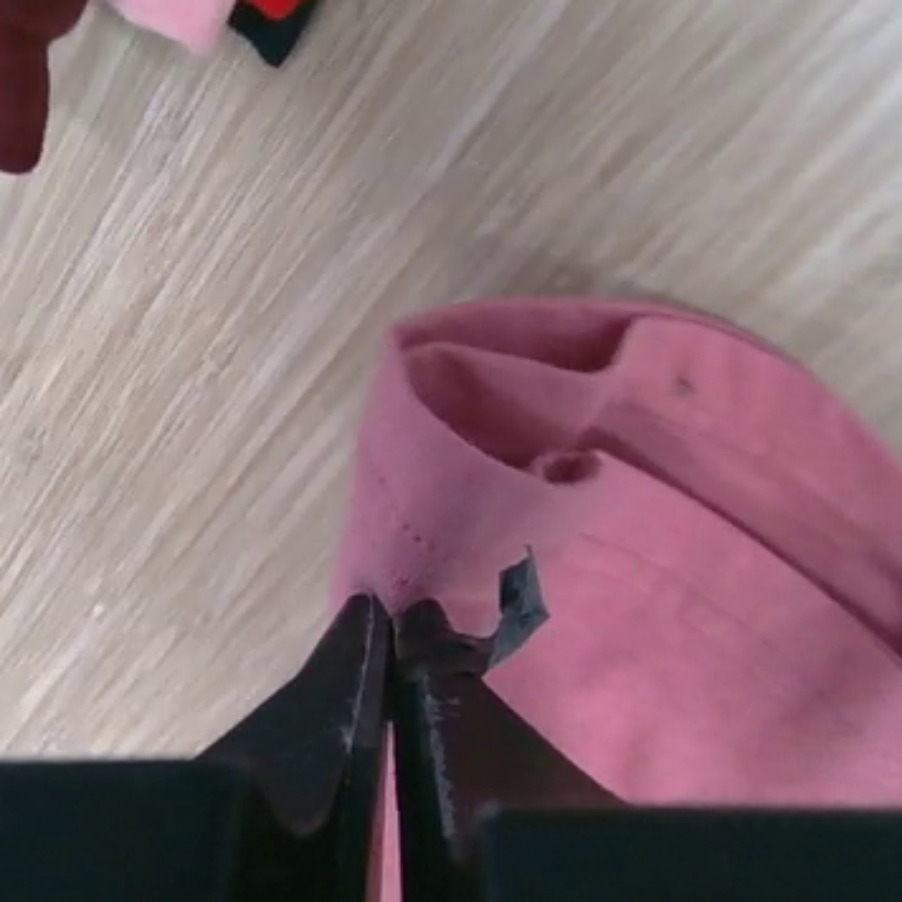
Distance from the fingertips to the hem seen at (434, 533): 25 mm.
